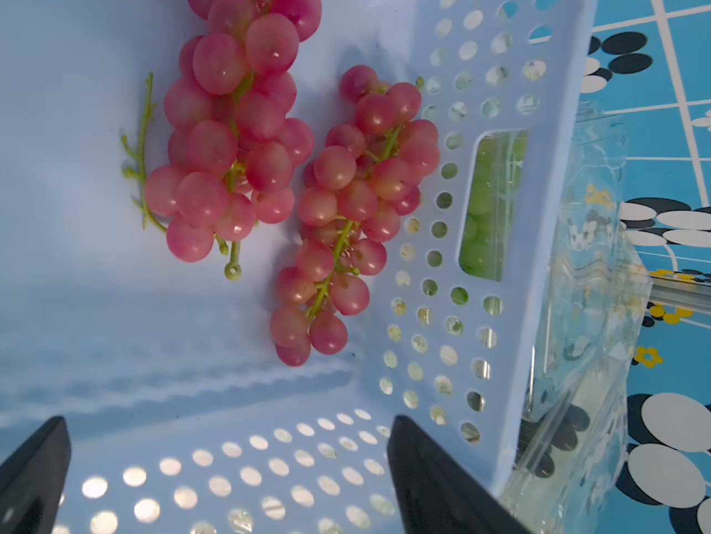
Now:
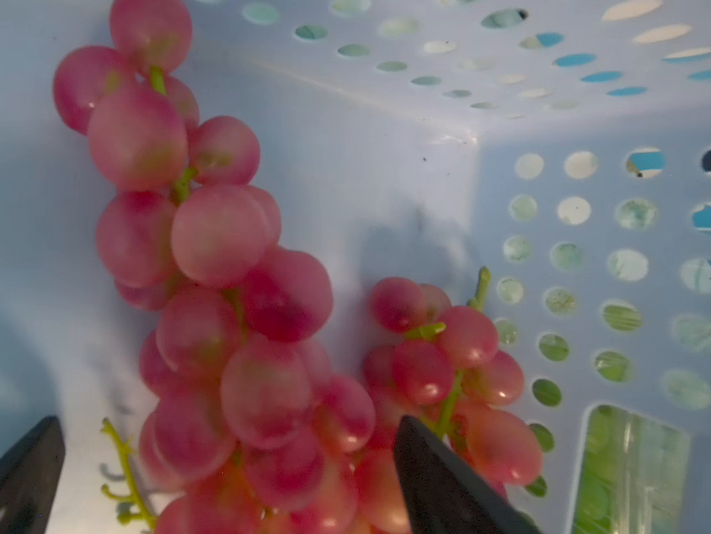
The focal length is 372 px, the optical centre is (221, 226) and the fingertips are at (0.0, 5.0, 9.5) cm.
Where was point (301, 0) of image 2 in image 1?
out of view
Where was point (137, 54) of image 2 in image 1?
out of view
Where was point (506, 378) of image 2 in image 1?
[428, 141]
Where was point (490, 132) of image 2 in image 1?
out of view
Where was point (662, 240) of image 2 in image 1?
[520, 21]
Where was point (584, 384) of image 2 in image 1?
[475, 126]
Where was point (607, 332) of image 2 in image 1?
[489, 88]
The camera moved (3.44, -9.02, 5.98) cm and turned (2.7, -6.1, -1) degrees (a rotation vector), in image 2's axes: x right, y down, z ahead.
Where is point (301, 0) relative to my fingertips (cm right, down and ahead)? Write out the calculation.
Same point in image 1: out of view, so can't triangulate
Depth ≈ 8.4 cm
Right of the camera ≈ 1.8 cm
Down from the camera ≈ -4.8 cm
Offset = (right, down, depth) − fingertips = (1.8, -4.8, 8.4) − (0.0, 5.0, 9.5) = (1.8, -9.8, -1.1) cm
Between the fingers? no
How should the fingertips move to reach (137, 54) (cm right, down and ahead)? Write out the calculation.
Same point in image 1: out of view, so can't triangulate
Depth ≈ 7.9 cm
Right of the camera ≈ -1.8 cm
Down from the camera ≈ -3.4 cm
Offset = (right, down, depth) − fingertips = (-1.8, -3.4, 7.9) − (0.0, 5.0, 9.5) = (-1.8, -8.4, -1.6) cm
Between the fingers? no
